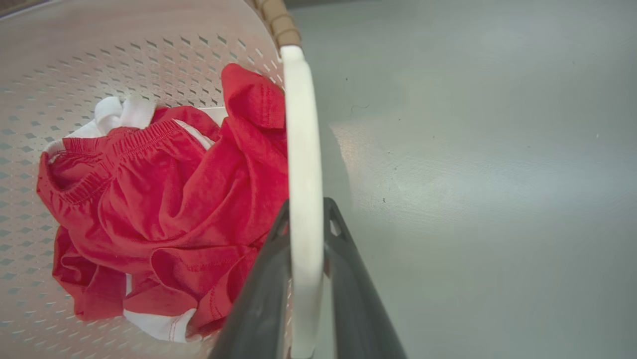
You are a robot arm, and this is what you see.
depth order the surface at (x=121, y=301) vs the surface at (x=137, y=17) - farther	the surface at (x=121, y=301)
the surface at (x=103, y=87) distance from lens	20.2 centimetres
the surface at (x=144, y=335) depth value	20.2 centimetres
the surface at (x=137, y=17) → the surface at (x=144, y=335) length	23.3 centimetres
